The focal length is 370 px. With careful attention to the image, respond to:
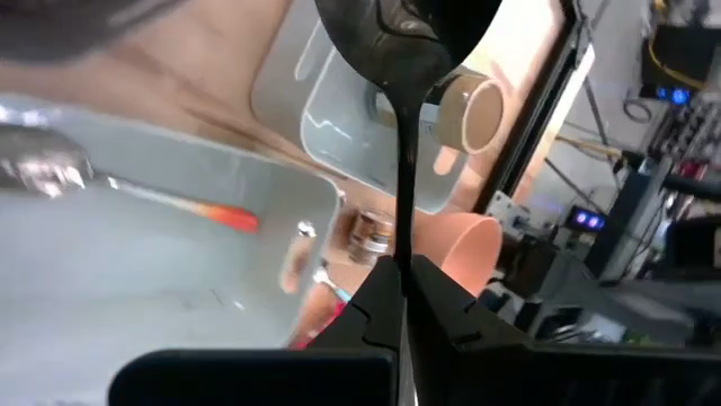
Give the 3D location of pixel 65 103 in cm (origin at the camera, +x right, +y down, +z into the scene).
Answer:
(-16.1, -5.6, 19.6)

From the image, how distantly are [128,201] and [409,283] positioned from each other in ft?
0.73

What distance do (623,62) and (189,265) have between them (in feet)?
13.40

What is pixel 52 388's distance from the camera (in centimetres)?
17.8

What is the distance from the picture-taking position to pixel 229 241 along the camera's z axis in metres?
0.30

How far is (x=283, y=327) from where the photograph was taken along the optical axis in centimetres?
26.9

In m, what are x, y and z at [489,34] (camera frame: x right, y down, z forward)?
(0.150, -0.206, 0.433)

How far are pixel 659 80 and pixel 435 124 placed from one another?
4544 millimetres

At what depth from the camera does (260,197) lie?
0.995ft

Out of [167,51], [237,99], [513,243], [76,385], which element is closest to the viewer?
[76,385]

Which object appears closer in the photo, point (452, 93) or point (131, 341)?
point (131, 341)

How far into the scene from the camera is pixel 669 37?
341.7cm

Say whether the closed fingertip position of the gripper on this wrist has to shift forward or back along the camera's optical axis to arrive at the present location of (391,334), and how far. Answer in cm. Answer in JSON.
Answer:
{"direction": "back", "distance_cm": 4.7}

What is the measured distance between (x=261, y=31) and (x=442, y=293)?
24.2 centimetres

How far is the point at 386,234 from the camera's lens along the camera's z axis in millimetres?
384

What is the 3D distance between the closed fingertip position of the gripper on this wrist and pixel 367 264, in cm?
28.3

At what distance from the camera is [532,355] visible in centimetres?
3.6

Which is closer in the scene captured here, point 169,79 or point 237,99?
point 169,79

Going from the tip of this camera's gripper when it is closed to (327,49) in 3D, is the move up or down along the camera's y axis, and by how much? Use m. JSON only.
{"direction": "up", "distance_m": 0.110}

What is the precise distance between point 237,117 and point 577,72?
1.961 ft

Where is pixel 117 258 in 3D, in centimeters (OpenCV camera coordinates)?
(-16.6, 3.5, 24.5)

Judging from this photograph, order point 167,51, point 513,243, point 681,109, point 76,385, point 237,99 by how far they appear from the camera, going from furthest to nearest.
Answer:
point 681,109, point 513,243, point 237,99, point 167,51, point 76,385

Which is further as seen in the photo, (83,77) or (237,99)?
(237,99)

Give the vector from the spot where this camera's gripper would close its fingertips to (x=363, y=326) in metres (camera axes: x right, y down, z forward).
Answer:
(-0.010, 0.002, -0.045)

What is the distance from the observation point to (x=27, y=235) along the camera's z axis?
20.6 cm

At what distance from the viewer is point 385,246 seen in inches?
15.34

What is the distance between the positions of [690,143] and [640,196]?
4.31 meters
